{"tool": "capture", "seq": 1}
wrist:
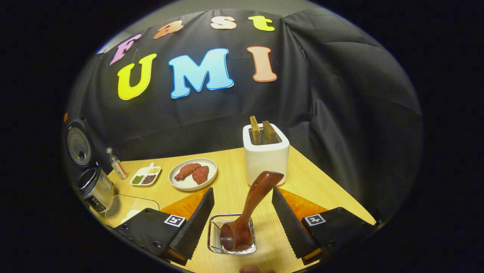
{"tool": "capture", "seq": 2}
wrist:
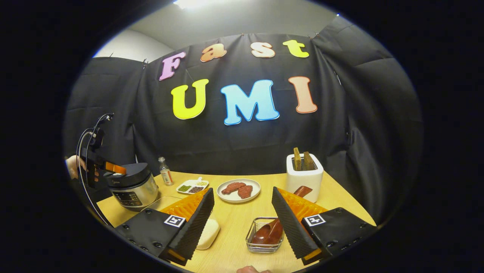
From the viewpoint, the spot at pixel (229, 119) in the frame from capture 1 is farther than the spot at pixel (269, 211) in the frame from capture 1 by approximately 421 mm.
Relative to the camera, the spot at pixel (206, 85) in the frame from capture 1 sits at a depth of 583 mm.
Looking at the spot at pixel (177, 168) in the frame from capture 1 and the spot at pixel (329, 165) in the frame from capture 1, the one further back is the spot at pixel (329, 165) in the frame from capture 1.
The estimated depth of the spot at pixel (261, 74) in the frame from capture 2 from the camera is 737 mm.
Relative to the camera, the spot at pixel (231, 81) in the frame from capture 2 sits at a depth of 749 mm.
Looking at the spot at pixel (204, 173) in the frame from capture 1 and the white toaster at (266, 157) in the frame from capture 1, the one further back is the spot at pixel (204, 173) in the frame from capture 1.
